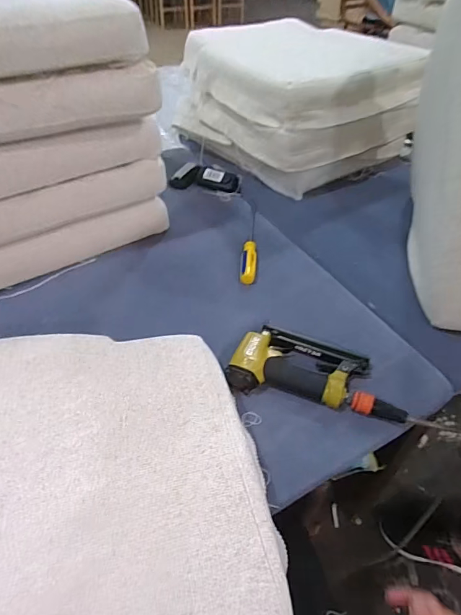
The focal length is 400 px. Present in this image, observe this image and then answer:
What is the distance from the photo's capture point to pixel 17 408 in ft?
1.60

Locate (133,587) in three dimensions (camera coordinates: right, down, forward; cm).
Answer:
(-8.9, 25.6, 37.0)

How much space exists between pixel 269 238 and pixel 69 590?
0.70 meters

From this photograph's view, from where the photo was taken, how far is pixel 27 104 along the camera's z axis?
1.967 ft

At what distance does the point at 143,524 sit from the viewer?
405 millimetres

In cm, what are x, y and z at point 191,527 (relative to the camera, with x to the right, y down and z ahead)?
(-3.9, 21.9, 40.4)

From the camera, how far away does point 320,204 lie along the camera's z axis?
1004mm

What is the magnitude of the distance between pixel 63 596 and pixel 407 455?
4.319ft

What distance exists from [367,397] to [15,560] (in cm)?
45.2

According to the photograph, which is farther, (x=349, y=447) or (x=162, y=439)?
(x=349, y=447)

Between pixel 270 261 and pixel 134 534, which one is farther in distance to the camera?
pixel 270 261

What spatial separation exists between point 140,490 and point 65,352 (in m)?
0.22

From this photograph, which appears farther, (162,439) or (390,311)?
(390,311)

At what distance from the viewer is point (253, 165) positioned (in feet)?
3.42

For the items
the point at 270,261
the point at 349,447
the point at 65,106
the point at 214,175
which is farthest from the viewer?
the point at 214,175

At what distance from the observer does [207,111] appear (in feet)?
3.60

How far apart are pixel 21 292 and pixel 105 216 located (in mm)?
216

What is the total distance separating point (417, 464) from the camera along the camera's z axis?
1.38 meters

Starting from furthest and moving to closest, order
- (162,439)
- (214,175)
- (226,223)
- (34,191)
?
(214,175) > (226,223) > (34,191) > (162,439)

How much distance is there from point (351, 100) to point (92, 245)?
663 millimetres

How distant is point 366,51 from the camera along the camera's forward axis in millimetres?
1025

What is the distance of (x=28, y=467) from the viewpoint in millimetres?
438

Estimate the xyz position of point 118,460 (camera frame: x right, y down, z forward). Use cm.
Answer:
(-12.4, 16.9, 44.8)
